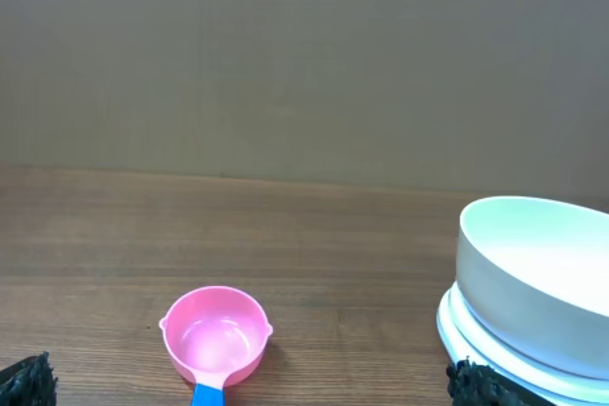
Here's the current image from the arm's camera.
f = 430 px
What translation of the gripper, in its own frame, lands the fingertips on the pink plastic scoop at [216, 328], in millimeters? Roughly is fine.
left: 36 mm, down: 142 mm and forward: 195 mm
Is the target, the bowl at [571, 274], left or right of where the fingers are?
right
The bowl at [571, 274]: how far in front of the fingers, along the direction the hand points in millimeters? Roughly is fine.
241 mm
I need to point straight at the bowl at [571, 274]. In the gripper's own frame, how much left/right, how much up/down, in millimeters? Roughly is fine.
right: 265 mm and down: 122 mm
